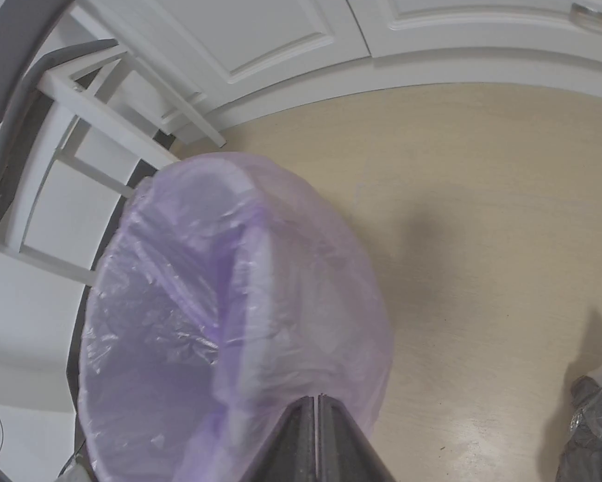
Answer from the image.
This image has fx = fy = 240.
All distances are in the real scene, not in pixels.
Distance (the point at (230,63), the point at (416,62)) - 40.2 centimeters
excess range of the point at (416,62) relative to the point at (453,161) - 5.8 centimeters
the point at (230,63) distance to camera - 49.7 centimeters
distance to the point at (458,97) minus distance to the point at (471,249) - 10.5 centimeters
